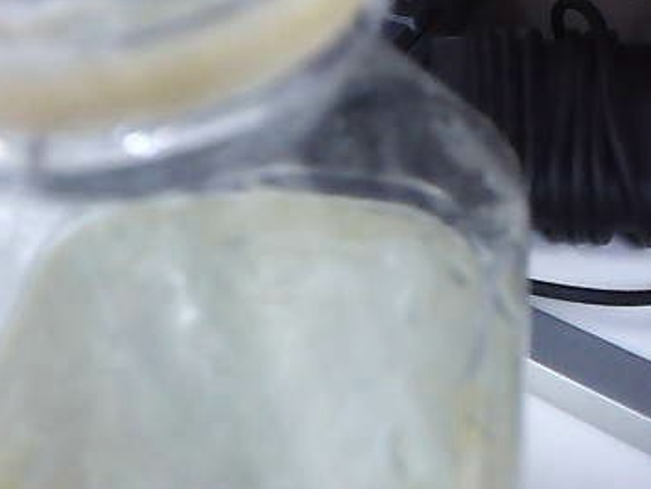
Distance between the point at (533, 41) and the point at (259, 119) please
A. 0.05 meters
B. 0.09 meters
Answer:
B.
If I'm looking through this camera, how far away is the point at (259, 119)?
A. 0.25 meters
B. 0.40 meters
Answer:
A.
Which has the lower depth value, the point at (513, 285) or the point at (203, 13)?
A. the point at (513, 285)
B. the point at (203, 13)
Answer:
A.
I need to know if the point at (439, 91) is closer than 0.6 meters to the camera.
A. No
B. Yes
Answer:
B.
